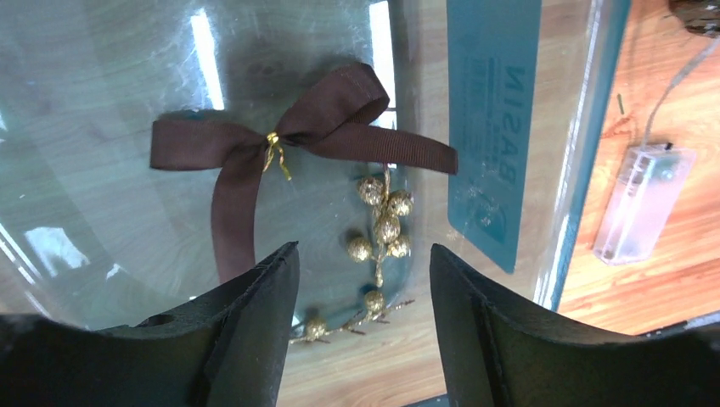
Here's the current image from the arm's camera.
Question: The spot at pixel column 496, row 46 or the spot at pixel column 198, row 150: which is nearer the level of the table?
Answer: The spot at pixel column 198, row 150.

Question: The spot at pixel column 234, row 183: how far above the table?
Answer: About 3.3 centimetres.

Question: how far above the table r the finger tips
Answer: About 4.9 centimetres.

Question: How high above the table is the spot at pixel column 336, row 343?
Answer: About 0.0 centimetres.

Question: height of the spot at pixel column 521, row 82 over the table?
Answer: About 6.7 centimetres.

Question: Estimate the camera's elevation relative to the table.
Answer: About 16.9 centimetres.

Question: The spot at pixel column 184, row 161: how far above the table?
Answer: About 2.1 centimetres.

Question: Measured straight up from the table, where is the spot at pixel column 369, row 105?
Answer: About 2.2 centimetres.

